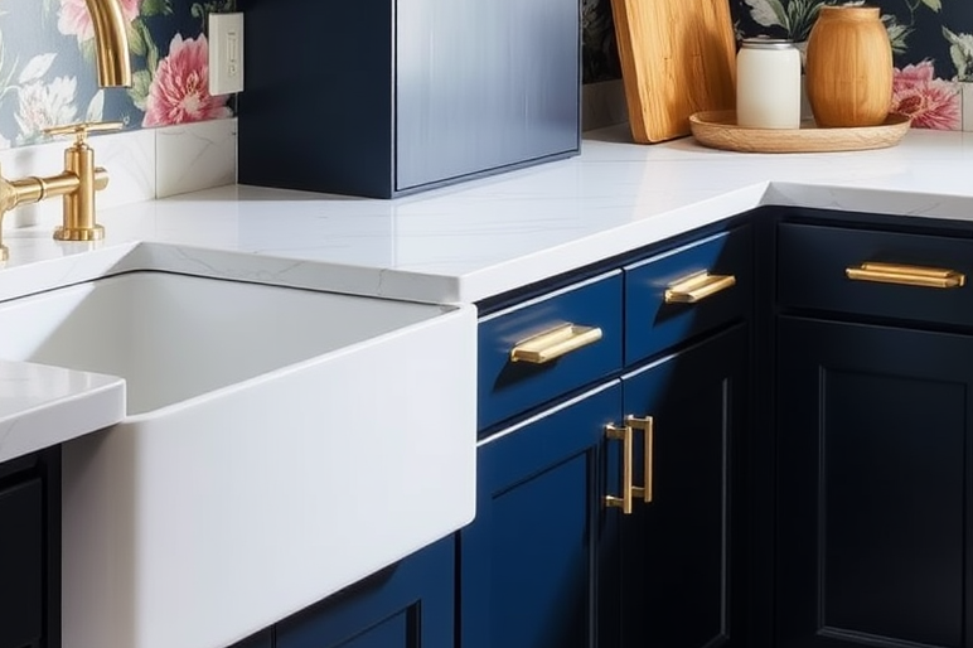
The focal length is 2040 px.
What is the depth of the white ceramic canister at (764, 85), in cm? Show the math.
Edges: (768, 39), (768, 130)
True size ~ 16.2 cm
Size in pixels = 130 - 39 = 91 px
Distance = focal length * true size / size in pixels = 2040 * 16.2 / 91 = 363.2 cm
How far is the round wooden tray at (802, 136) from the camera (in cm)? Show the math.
Edges: (690, 133), (902, 138)
True size ~ 36.4 cm
Size in pixels = sqrt((902 - 690)**2 + (138 - 133)**2) = 212 px
Distance = focal length * true size / size in pixels = 2040 * 36.4 / 212 = 350.3 cm
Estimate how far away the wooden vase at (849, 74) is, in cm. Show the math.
Edges: (849, 5), (849, 127)
True size ~ 22.1 cm
Size in pixels = 127 - 5 = 122 px
Distance = focal length * true size / size in pixels = 2040 * 22.1 / 122 = 369.5 cm
